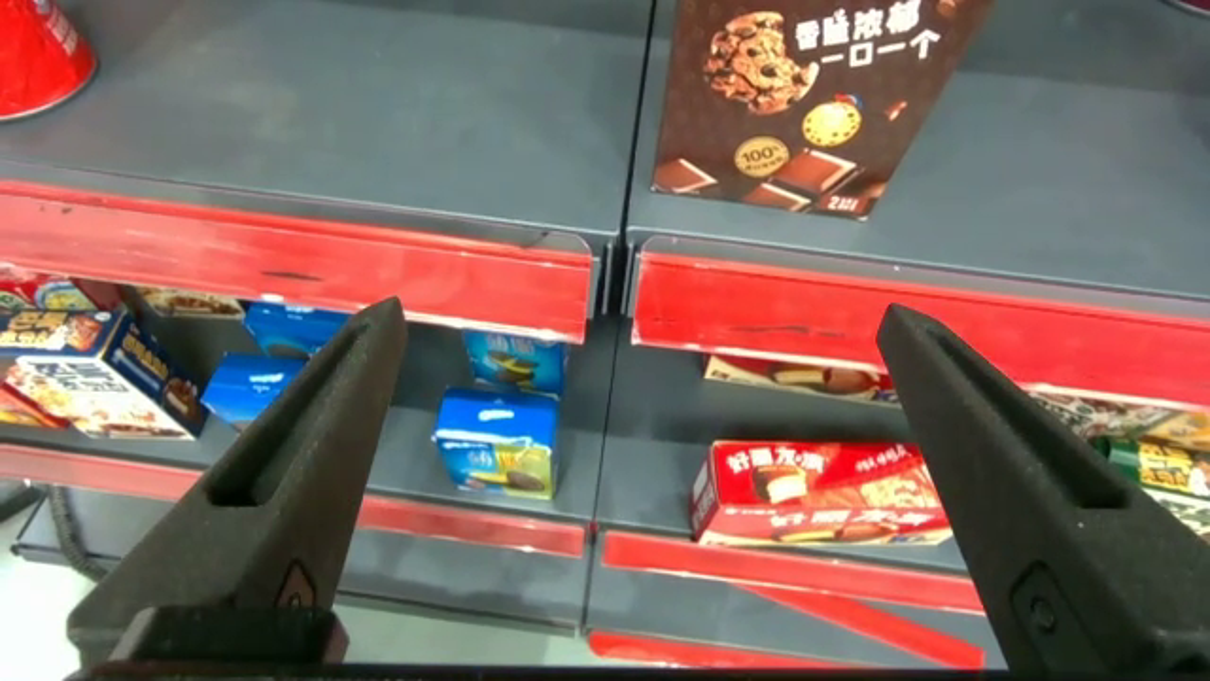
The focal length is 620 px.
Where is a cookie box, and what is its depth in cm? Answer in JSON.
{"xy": [494, 436], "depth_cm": 49.9}
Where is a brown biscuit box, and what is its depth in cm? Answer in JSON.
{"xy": [804, 78], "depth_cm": 20.1}
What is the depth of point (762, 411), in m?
0.656
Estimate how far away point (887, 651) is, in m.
0.889
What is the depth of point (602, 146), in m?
0.273
